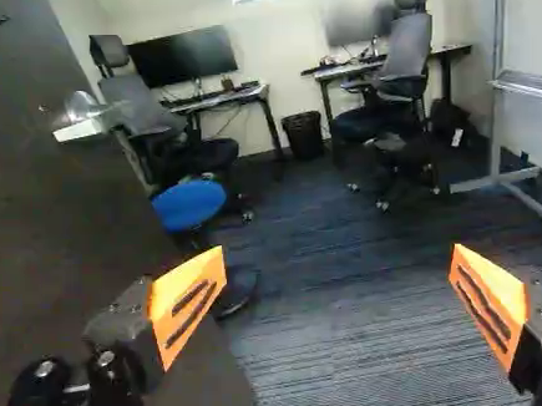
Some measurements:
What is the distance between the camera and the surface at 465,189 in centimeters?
158 centimetres from the camera.
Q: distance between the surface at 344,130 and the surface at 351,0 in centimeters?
approx 134 centimetres
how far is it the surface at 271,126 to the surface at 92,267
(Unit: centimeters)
Just about 249 centimetres.
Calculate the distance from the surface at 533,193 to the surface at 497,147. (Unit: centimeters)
Somewhere around 33 centimetres.
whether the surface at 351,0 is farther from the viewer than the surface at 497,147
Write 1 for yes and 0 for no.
1
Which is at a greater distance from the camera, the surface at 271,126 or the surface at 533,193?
The surface at 271,126 is deeper.
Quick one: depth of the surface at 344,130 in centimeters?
Close to 170 centimetres.
